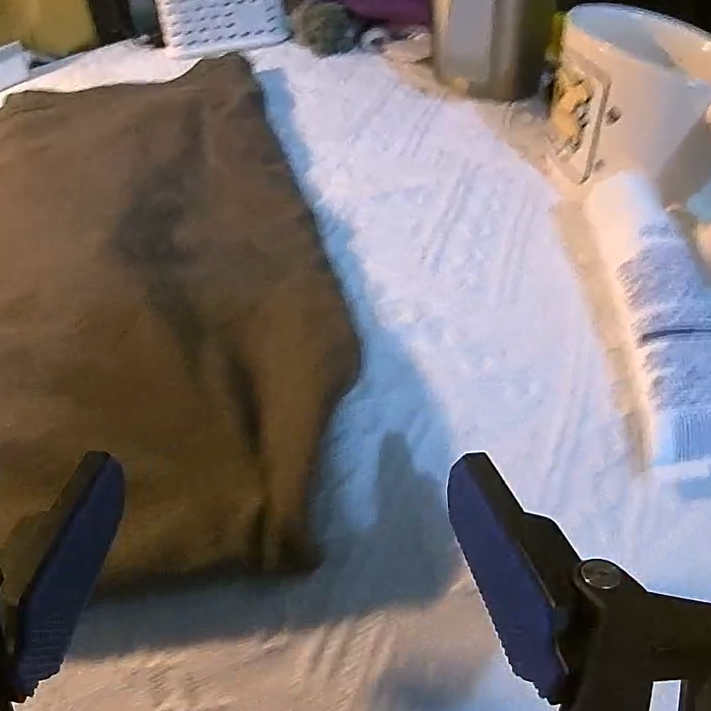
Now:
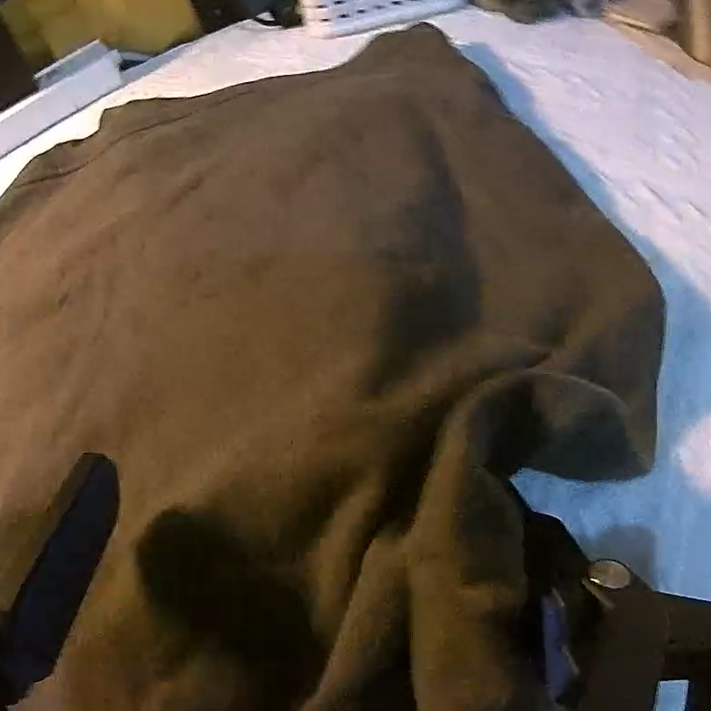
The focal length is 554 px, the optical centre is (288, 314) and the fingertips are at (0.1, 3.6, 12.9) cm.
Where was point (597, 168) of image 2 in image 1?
[309, 152]
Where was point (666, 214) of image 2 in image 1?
[341, 176]
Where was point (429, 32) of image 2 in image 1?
[235, 60]
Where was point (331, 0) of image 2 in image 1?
[184, 30]
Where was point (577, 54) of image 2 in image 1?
[346, 80]
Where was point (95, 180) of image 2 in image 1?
out of view
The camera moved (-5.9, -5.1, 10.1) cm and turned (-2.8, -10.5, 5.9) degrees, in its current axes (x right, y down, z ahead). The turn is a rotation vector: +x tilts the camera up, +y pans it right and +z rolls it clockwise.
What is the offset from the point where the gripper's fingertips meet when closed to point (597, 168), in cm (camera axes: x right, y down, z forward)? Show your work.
Match in image 1: (309, 152)
Lens distortion: too large to triangulate
Depth by eye ≈ 16.8 cm
Right of the camera ≈ 10.8 cm
Down from the camera ≈ -5.1 cm
Offset = (right, down, depth) - fingertips = (10.8, -5.1, 16.8) - (0.1, 3.6, 12.9) = (10.7, -8.7, 3.9) cm
Between the fingers? no
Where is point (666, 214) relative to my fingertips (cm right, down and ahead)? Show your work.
Match in image 1: (341, 176)
Lens distortion: too large to triangulate
Depth by eye ≈ 14.6 cm
Right of the camera ≈ 12.2 cm
Down from the camera ≈ -3.2 cm
Offset = (right, down, depth) - fingertips = (12.2, -3.2, 14.6) - (0.1, 3.6, 12.9) = (12.1, -6.8, 1.7) cm
Between the fingers? no
